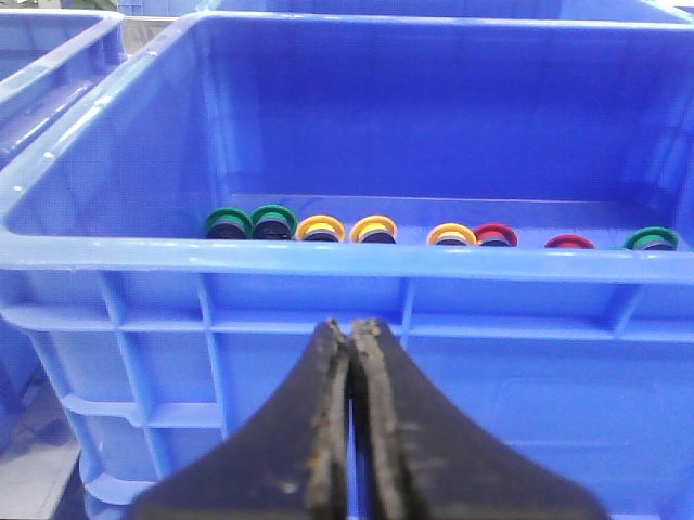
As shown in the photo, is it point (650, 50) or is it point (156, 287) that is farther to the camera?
point (650, 50)

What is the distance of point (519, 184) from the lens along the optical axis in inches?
19.39

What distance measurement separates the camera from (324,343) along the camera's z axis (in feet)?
0.35

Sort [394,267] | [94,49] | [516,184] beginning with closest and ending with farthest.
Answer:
[394,267] → [94,49] → [516,184]

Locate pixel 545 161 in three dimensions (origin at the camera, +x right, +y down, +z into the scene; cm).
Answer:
(17.7, -6.8, 47.9)

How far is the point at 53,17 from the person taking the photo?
1.321ft

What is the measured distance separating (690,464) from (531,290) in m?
0.13

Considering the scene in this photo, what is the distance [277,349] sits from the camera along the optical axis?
0.587 ft

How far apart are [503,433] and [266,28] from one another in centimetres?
33.9

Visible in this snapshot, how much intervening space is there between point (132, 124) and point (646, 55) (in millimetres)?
389

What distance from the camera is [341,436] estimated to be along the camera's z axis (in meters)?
0.08

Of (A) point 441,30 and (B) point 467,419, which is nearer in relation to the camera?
(B) point 467,419

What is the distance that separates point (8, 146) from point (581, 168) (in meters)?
0.44

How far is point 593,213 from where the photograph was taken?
1.607ft

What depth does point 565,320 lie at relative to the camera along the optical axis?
176 millimetres

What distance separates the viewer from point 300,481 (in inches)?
2.36

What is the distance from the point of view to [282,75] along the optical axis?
0.44 meters

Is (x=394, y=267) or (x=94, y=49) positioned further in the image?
(x=94, y=49)

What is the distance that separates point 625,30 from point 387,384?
0.43 metres

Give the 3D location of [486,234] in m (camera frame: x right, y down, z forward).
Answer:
(0.105, -0.003, 0.406)

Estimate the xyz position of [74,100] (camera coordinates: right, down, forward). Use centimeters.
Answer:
(-15.8, -8.0, 31.1)

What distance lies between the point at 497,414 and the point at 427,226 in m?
0.28

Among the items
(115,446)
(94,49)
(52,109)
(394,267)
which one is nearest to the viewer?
(394,267)
